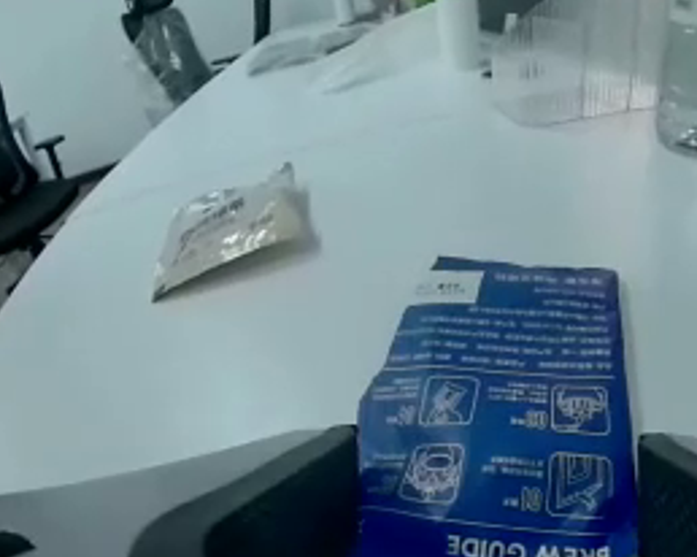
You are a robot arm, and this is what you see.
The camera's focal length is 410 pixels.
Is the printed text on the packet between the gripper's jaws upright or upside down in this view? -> Upside down
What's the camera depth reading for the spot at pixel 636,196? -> 0.179 m.
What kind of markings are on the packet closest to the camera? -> It has rows of small white text and four line-drawn pictures in boxes.
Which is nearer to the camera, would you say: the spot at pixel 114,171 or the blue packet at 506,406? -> The blue packet at 506,406.
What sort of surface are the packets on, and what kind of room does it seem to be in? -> They are on a smooth white table in what looks like an office, with dark chairs nearby.
